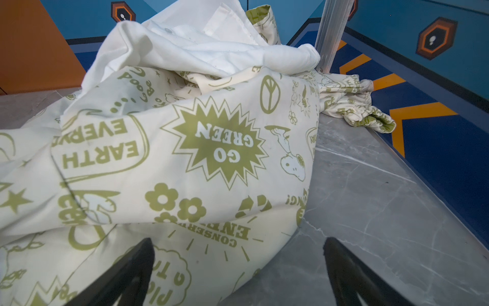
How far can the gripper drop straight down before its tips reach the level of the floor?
approximately 8.5 centimetres

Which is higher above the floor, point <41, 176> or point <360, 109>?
point <41, 176>

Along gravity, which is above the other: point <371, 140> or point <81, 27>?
point <81, 27>

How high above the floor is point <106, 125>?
approximately 12.9 centimetres

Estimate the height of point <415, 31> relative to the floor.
approximately 10.4 centimetres

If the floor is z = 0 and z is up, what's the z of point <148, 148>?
approximately 11.7 centimetres

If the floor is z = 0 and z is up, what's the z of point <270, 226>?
approximately 4.1 centimetres

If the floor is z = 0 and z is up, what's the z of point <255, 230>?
approximately 3.8 centimetres

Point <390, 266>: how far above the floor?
approximately 0.0 centimetres

